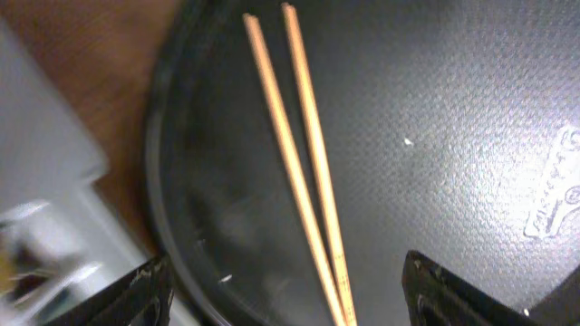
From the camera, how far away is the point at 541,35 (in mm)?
185

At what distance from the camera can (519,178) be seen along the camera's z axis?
21.0 centimetres

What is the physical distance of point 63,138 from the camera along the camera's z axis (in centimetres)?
17.2

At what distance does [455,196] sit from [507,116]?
64 mm

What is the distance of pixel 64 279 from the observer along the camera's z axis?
142 millimetres

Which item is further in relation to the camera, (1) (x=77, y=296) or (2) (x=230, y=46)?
(2) (x=230, y=46)

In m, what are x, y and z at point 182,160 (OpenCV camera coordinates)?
(-0.072, -0.002, 0.196)

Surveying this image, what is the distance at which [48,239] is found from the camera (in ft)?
0.467

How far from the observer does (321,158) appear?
0.201 metres

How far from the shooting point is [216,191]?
0.204 meters

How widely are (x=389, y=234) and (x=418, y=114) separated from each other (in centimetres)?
8.9

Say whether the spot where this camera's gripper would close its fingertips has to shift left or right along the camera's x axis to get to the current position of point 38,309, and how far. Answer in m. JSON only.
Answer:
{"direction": "left", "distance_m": 0.107}

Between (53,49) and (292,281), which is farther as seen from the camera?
(292,281)

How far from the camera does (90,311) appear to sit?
2.37 inches

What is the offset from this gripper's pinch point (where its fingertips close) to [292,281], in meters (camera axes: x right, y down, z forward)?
(0.002, 0.057, 0.131)

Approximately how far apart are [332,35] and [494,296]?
0.797 ft

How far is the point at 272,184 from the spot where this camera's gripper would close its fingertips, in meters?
0.112

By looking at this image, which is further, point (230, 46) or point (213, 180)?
point (213, 180)

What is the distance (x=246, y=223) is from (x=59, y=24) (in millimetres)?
169

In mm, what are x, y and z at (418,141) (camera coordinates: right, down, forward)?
(87, -15, 201)

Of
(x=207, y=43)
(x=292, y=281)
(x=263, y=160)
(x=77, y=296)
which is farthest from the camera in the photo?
(x=292, y=281)

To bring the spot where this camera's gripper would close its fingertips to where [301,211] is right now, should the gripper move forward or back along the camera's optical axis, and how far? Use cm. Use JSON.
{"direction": "forward", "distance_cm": 11.5}

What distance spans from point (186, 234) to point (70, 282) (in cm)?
7.0

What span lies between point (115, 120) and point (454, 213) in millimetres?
245

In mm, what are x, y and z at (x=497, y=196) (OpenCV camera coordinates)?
(152, 24, 213)

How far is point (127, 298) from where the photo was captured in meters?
0.069

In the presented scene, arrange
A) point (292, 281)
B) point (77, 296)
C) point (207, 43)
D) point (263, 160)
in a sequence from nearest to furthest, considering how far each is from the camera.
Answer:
point (77, 296) < point (207, 43) < point (263, 160) < point (292, 281)
